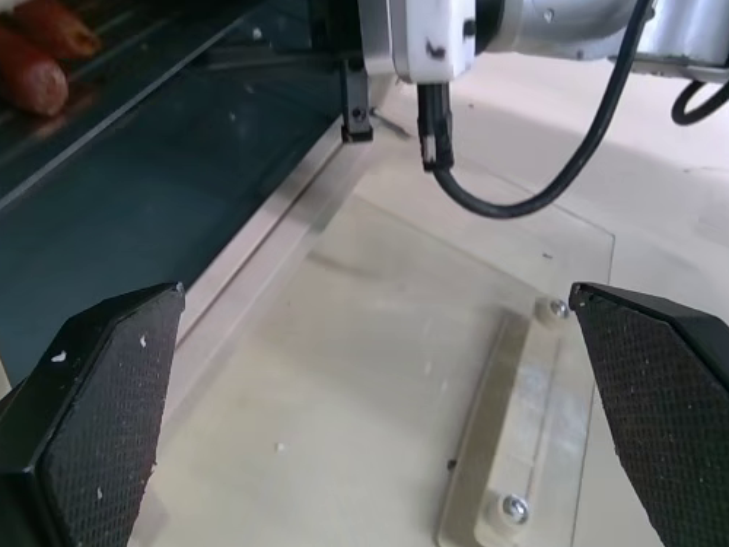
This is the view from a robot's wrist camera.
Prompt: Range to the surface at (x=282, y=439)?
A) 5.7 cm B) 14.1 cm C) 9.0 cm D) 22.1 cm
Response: D)

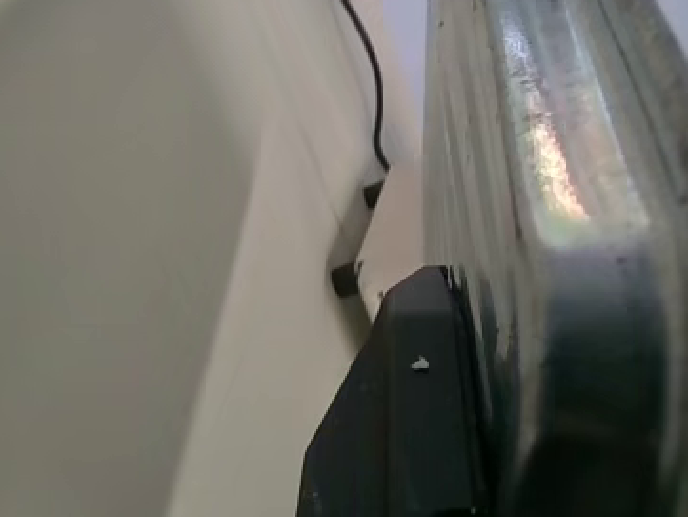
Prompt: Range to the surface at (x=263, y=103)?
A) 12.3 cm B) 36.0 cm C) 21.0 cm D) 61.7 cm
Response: B)

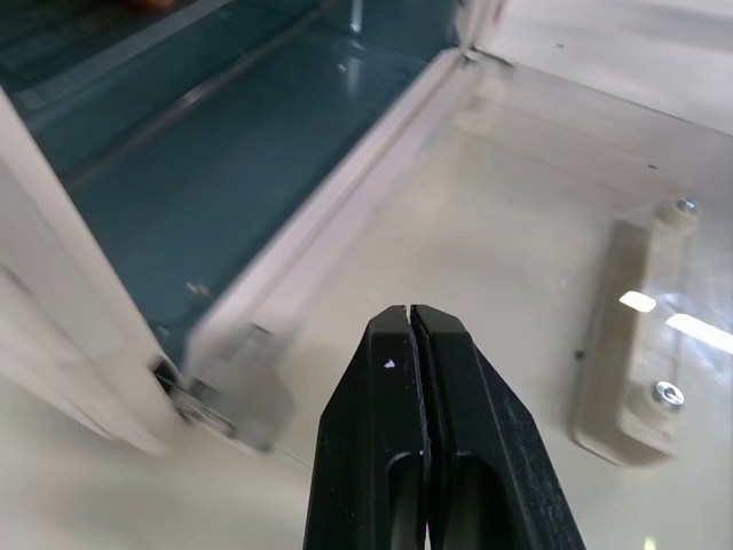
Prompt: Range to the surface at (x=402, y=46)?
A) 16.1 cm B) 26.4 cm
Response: B)

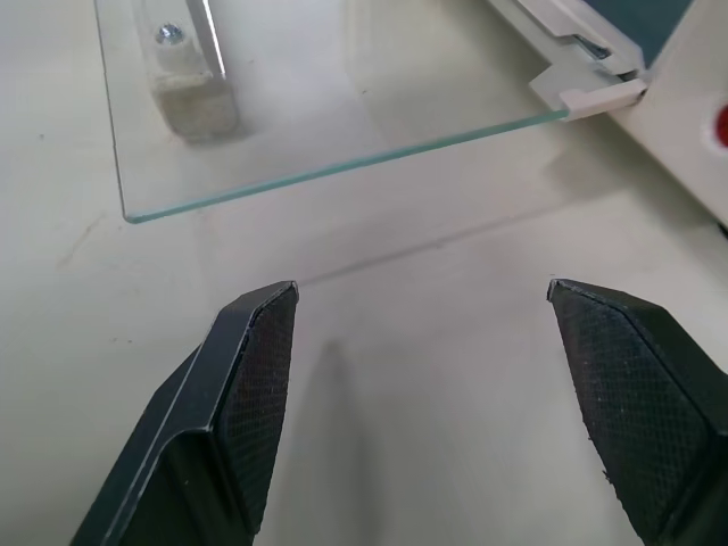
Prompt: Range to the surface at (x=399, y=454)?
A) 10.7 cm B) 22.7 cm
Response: A)

